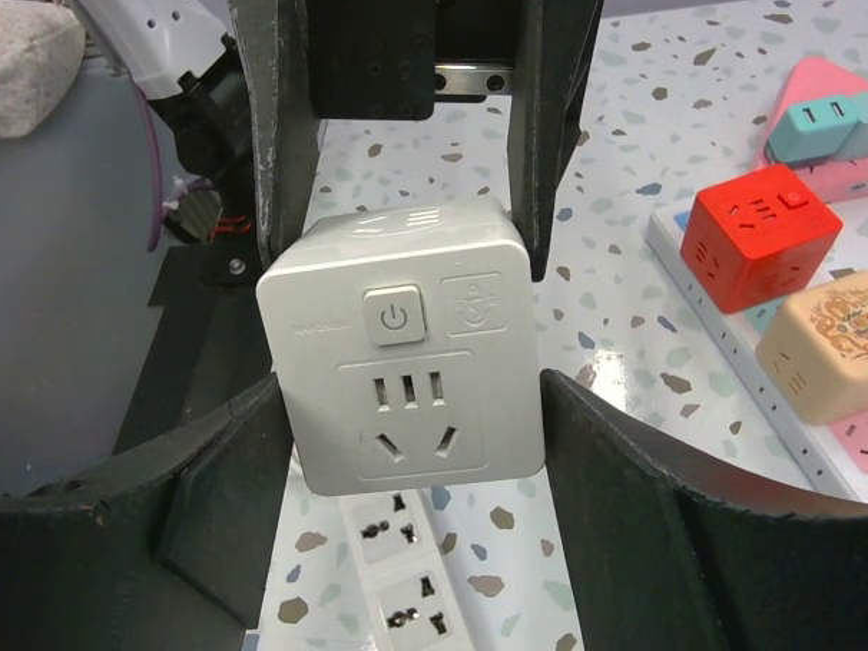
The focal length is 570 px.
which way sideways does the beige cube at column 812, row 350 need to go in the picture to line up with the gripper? Left
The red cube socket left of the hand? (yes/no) No
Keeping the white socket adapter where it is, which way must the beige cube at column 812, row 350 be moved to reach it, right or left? Left
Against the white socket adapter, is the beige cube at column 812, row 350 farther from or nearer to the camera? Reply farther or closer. Farther
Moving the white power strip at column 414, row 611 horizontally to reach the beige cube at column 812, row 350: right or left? Right
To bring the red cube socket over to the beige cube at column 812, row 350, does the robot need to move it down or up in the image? Down
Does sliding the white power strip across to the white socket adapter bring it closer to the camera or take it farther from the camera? Closer
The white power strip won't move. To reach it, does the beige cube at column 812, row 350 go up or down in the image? Down
